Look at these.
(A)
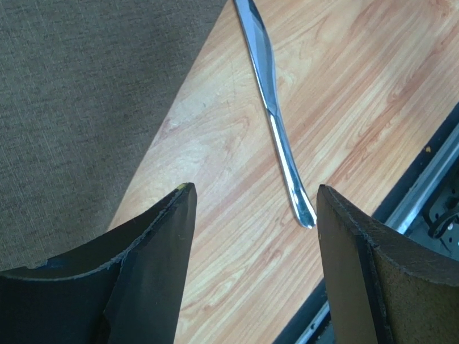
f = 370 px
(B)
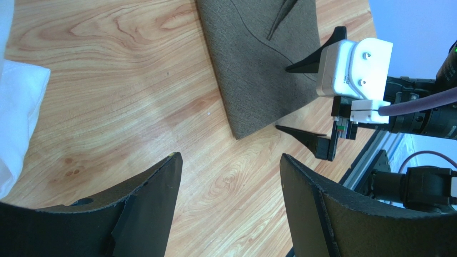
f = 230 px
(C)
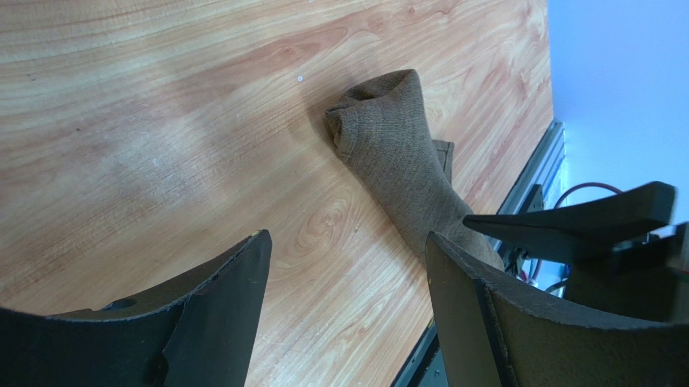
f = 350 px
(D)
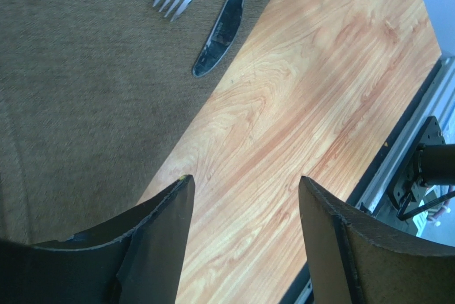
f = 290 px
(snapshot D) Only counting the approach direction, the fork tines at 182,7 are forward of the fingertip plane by 15.9 cm.
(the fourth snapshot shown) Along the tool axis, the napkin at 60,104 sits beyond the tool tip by 5.7 cm.
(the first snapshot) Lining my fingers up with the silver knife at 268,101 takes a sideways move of 0.9 cm to the right.
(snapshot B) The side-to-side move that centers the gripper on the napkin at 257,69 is 3.4 cm to the right.
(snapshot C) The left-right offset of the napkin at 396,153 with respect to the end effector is 3.0 cm to the right.
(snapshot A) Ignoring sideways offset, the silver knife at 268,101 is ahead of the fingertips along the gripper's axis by 15.2 cm.
